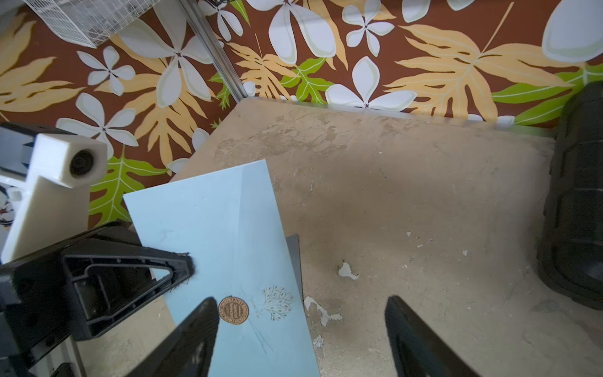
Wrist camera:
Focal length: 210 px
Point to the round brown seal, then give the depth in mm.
(x=233, y=309), 175 mm
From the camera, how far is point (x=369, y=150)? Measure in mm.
441 mm.
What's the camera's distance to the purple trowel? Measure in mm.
I can't tell, because I don't see any purple trowel.
